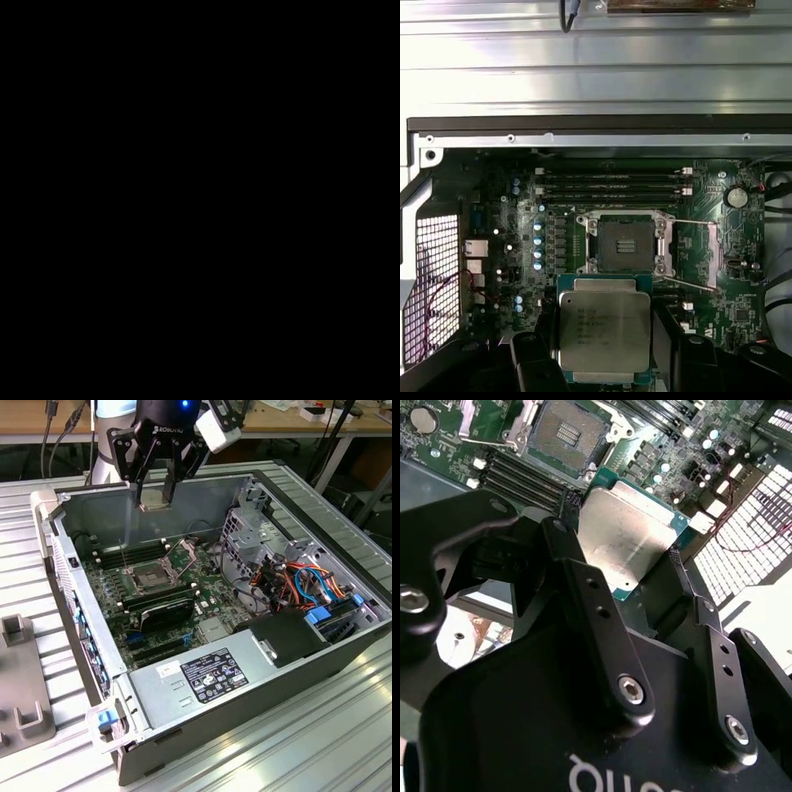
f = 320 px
Prompt: How far is the spot at pixel (649,324) located from the cpu at (603,331), in centimetres?
Response: 2.2 centimeters.

Prompt: I'd like to know which is nearer the camera: the cpu at (603,331) or the spot at pixel (759,233).
A) the cpu at (603,331) B) the spot at pixel (759,233)
Response: A) the cpu at (603,331)

Prompt: Given the spot at pixel (509,52) and the spot at pixel (649,324), return the one closer to the camera.
A) the spot at pixel (649,324) B) the spot at pixel (509,52)
Response: A) the spot at pixel (649,324)

Prompt: What's the z-distance of the spot at pixel (485,315) from the camera?
A) 19.4 centimeters B) 33.5 centimeters
Response: B) 33.5 centimeters

Prompt: Tell me which of the spot at pixel (712,301) and the spot at pixel (759,144) is more distant from the lens.
A) the spot at pixel (712,301) B) the spot at pixel (759,144)
Response: A) the spot at pixel (712,301)

